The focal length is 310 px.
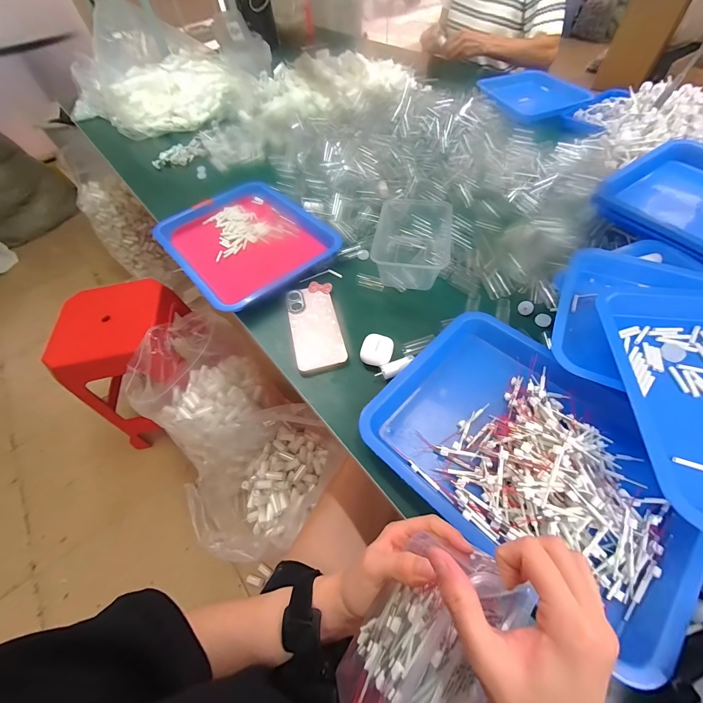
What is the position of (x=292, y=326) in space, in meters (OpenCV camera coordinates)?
(-0.095, -0.040, 0.503)

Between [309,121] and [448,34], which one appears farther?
[448,34]

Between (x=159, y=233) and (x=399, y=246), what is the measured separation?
505mm

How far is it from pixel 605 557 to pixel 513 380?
0.201 meters

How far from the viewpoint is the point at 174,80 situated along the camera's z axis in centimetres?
99.1

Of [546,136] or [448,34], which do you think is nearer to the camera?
[546,136]

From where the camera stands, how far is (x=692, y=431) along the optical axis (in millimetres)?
308

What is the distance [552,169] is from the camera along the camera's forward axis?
672 mm

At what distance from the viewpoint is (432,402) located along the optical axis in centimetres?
41.7

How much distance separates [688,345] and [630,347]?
2.36 inches

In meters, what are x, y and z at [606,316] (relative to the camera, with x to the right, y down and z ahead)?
(0.292, -0.040, 0.357)

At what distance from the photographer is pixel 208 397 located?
2.719ft

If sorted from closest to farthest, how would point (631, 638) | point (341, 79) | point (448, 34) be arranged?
point (631, 638) → point (341, 79) → point (448, 34)

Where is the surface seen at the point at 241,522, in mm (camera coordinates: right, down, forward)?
(-265, 413, 753)

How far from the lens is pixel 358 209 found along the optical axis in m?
0.642

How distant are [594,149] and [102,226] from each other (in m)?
1.874

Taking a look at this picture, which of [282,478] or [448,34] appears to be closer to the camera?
[282,478]

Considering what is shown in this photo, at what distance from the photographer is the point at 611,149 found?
66.3 cm

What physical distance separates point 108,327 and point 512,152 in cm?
120.6

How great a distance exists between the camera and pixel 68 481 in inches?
42.98

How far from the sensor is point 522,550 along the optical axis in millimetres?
198

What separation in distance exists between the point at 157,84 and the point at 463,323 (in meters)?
1.303

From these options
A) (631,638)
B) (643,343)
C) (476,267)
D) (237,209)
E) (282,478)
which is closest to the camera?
(631,638)
